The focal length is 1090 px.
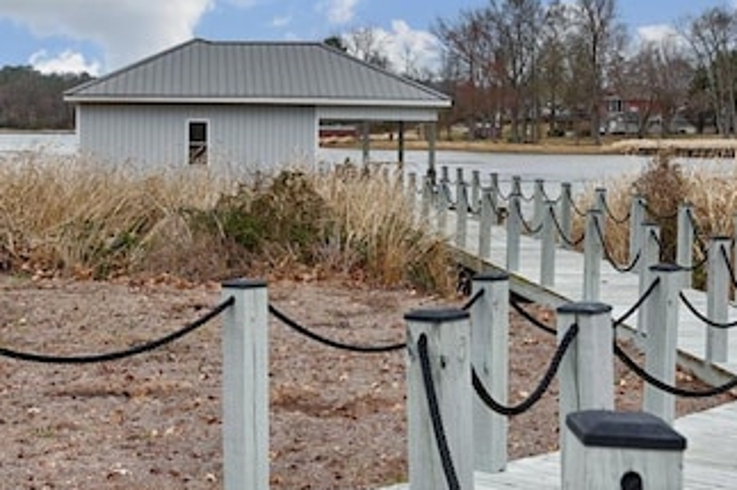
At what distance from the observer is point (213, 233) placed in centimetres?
1280

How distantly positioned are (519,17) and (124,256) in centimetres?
5663

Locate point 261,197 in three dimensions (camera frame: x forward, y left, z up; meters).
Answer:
(13.05, 1.30, 0.58)

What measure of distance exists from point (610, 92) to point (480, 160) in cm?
2710

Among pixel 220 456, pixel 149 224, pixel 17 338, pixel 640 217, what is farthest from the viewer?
pixel 149 224

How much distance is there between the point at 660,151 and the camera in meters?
15.6

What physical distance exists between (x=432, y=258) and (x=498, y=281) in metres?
7.82

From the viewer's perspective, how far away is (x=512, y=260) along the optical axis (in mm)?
12860

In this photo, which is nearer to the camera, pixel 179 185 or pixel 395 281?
pixel 395 281

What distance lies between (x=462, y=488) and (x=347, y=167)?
45.1 feet

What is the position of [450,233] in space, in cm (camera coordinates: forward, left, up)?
(1608, -120, 17)

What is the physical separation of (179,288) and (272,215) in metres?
1.79

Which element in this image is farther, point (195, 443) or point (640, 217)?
point (640, 217)

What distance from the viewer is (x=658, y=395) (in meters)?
5.96

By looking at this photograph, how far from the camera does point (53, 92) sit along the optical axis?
94.2 ft

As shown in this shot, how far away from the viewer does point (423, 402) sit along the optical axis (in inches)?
130

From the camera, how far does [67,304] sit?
10.3 m

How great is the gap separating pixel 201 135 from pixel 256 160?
2.11 meters

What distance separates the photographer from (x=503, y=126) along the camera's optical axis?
76.9m

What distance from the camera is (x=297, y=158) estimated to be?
21.7 metres

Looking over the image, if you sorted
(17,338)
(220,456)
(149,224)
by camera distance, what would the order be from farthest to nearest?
(149,224)
(17,338)
(220,456)

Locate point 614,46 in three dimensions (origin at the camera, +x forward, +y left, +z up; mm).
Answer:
(66761, -15022, 12150)

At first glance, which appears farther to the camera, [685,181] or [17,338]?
[685,181]
